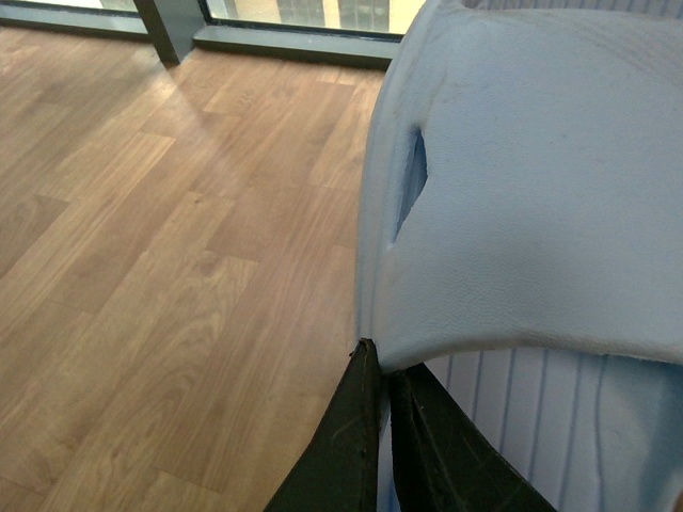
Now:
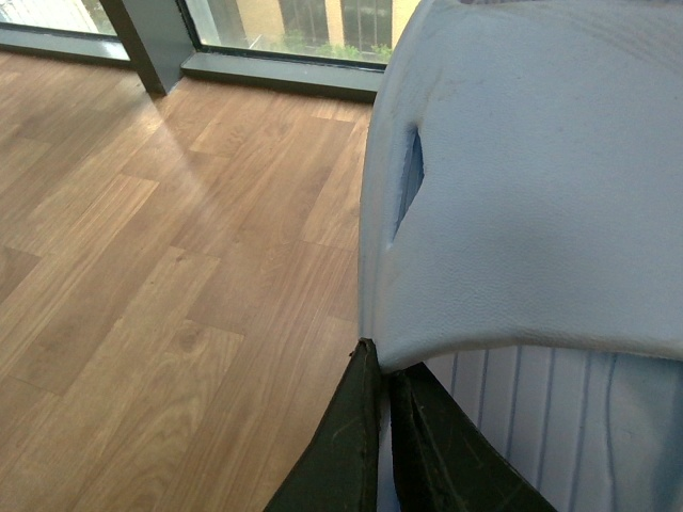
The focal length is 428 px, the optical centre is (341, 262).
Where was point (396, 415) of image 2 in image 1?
on the gripper
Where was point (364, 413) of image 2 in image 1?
on the gripper
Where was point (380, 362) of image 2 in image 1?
on the gripper
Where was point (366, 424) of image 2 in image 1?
on the gripper
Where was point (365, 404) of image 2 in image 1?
on the gripper
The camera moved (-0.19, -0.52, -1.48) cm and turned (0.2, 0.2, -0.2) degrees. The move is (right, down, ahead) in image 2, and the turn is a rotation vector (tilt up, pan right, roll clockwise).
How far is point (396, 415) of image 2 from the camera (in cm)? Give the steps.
Match in image 1: it moves with the camera, so can't triangulate
Estimated depth ≈ 7.8 cm
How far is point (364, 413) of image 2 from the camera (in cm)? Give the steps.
Match in image 1: it moves with the camera, so can't triangulate
Estimated depth ≈ 7.3 cm
